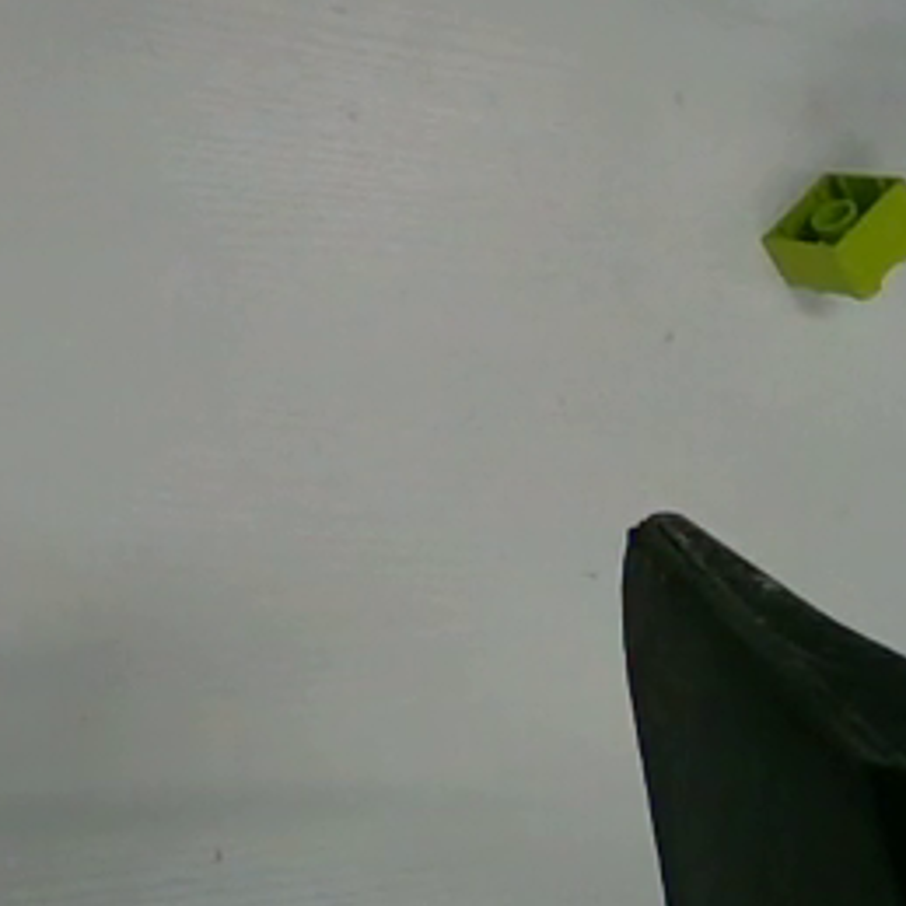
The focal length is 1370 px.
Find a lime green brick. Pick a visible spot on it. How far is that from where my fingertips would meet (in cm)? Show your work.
Where the fingertips would meet: pixel (292, 538), depth: about 14.9 cm
Lime green brick: pixel (858, 222), depth: about 38.1 cm
Forward = object depth - fingertip depth = 38.1 - 14.9 = 23.2 cm
Right of the fingertips: about 15.0 cm
Down from the fingertips: about -6.2 cm
Distance = sqrt(forward^2 + right^2 + down^2) = sqrt(23.2^2 + 15.0^2 + (-6.2)^2) = 28.3 cm
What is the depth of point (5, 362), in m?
0.322
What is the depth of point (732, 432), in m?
0.414
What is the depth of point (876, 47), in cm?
41.1
